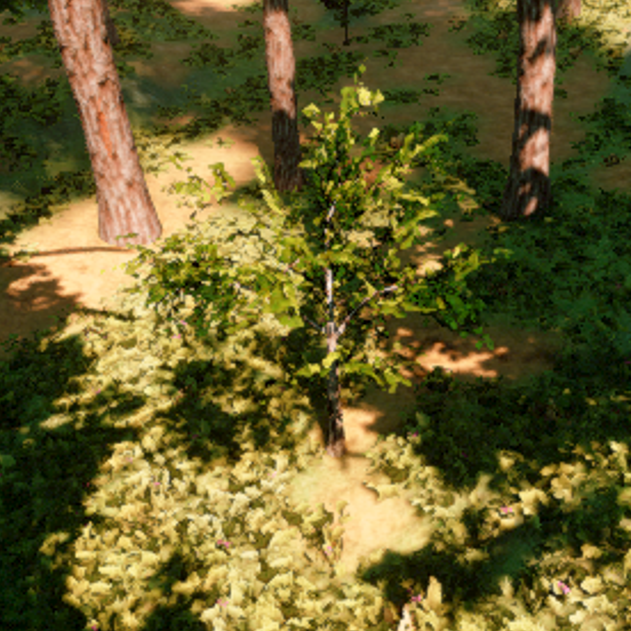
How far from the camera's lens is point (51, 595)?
967cm

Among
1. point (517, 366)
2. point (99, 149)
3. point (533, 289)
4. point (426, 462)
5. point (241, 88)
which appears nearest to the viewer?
point (426, 462)

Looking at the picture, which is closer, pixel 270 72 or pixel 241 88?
pixel 270 72

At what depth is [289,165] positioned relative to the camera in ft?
59.3

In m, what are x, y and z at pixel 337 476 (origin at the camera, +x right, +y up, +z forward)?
(0.37, -2.42, 10.83)

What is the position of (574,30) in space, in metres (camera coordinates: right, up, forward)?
(8.99, 9.72, 24.79)

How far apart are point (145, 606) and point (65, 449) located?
11.0 feet

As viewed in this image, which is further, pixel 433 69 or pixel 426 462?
pixel 433 69

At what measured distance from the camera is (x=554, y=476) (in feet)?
30.0

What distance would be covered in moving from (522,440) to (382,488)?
2.08 meters

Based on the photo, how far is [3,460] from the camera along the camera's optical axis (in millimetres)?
11356

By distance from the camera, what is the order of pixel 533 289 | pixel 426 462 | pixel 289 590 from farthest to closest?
pixel 533 289 > pixel 426 462 > pixel 289 590

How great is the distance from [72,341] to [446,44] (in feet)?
59.5

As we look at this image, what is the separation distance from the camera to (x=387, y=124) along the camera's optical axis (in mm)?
21202

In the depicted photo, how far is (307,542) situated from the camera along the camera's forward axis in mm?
9910

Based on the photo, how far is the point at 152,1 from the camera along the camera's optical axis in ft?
94.6

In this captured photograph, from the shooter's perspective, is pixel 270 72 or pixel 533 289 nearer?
pixel 533 289

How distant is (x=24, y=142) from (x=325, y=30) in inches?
498

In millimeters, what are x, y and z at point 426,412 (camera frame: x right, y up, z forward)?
(1800, -1555, 11422)

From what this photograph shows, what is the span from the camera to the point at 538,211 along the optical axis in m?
15.7

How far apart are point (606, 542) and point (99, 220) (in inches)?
502

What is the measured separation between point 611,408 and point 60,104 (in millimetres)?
17492

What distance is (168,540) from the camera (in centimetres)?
1009
